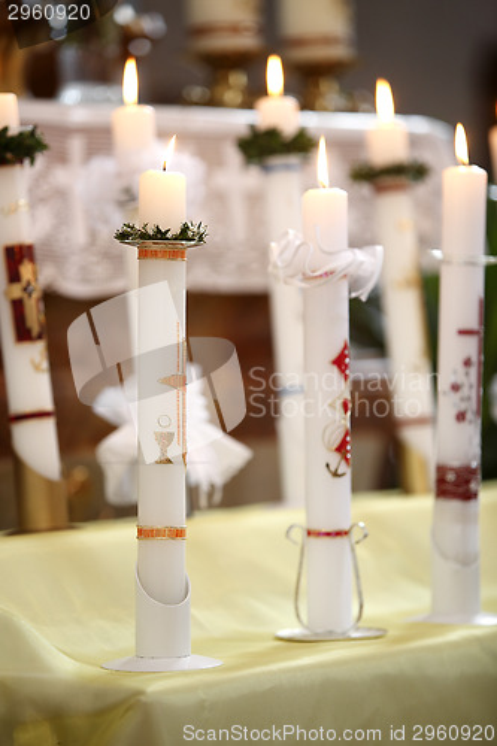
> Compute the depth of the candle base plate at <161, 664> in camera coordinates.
about 5.5 feet
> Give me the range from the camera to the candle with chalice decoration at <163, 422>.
about 5.6 feet
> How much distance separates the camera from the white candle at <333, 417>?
about 6.1 feet
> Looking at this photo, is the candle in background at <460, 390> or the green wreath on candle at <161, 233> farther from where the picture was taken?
the candle in background
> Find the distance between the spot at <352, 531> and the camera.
about 6.1 feet
